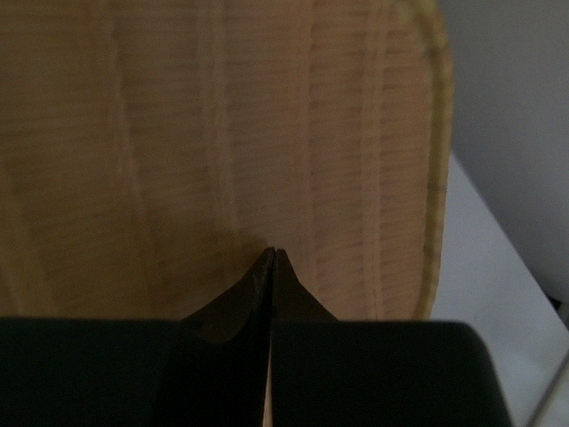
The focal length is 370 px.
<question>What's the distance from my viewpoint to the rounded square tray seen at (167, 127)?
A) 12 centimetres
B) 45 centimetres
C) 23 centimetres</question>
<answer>A</answer>
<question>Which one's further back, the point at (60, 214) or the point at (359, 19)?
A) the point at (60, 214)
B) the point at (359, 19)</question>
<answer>B</answer>
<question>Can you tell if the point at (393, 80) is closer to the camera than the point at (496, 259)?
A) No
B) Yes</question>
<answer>B</answer>
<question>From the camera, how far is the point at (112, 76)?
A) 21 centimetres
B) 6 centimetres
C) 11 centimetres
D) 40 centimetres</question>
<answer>C</answer>
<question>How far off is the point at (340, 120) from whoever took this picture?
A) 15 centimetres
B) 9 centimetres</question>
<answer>A</answer>
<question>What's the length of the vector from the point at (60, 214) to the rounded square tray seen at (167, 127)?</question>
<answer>4 centimetres</answer>
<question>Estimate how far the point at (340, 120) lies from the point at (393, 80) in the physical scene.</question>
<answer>3 centimetres</answer>
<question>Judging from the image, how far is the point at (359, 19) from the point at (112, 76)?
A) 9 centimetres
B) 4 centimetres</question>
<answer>A</answer>
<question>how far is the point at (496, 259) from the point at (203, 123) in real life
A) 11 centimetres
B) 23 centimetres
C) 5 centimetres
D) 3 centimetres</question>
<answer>B</answer>
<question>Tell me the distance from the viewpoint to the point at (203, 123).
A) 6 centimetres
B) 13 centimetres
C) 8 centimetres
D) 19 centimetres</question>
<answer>B</answer>
